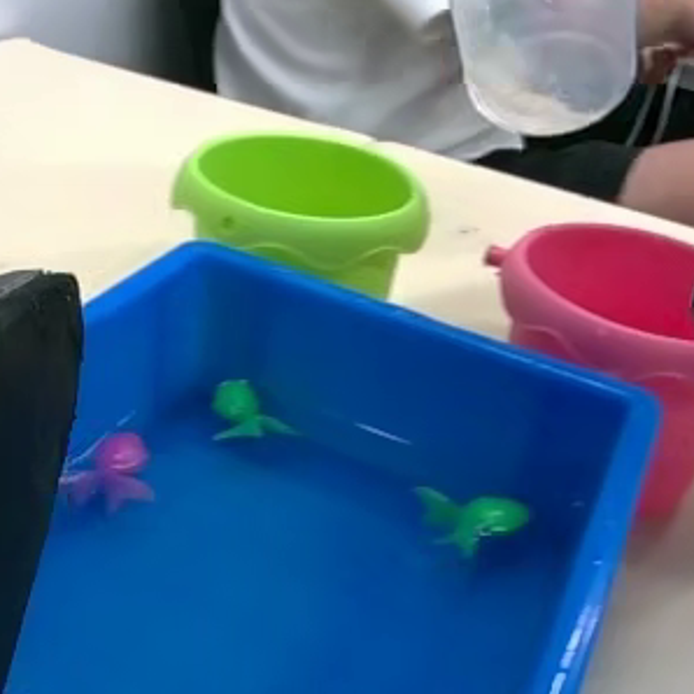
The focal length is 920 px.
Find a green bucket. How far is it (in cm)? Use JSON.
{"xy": [273, 175], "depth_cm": 44.6}
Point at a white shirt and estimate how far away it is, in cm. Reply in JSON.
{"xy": [336, 24], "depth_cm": 92.8}
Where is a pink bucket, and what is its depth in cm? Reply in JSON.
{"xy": [636, 296], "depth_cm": 40.2}
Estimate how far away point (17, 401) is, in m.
0.076
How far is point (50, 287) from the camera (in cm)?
8.7
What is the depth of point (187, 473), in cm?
33.7
